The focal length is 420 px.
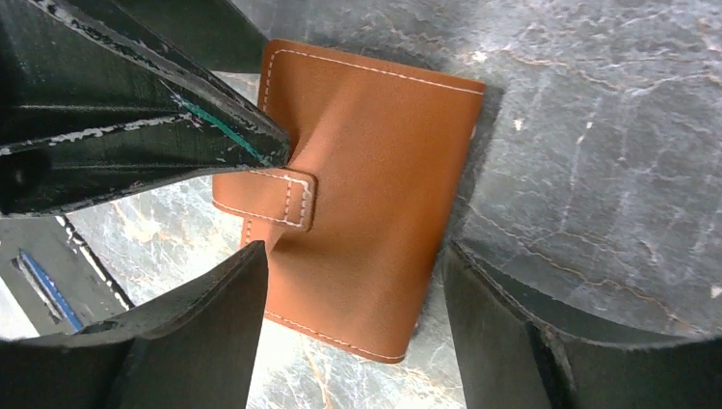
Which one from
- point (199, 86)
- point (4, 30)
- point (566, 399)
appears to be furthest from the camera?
point (199, 86)

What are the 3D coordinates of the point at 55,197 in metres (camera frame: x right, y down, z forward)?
(-0.085, -0.002, 0.114)

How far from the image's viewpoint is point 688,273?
11.9 centimetres

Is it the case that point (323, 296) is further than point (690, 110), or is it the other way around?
point (323, 296)

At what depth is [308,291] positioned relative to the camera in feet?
0.514

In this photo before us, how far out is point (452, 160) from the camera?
133 millimetres

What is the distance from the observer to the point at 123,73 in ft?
0.338

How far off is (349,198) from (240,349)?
59 mm

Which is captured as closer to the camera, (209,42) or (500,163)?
(500,163)

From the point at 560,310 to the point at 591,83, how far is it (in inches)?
2.91

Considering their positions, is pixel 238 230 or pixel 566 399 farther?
pixel 238 230

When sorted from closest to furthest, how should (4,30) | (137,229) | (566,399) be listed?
(566,399) → (4,30) → (137,229)

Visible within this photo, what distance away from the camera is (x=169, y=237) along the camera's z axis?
9.35 inches

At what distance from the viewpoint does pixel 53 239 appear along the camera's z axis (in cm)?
30.8

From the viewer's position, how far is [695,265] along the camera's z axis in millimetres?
118

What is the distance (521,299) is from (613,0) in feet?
0.296

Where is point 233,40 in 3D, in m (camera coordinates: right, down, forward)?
(-0.050, -0.064, 0.163)

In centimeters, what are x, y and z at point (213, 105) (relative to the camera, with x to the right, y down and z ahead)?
(-4.1, -2.8, 11.6)

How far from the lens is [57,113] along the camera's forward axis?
105 millimetres

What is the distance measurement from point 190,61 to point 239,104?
0.69 inches

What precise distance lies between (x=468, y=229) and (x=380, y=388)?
0.083 meters

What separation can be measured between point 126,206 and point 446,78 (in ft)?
0.706

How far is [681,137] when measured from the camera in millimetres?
114
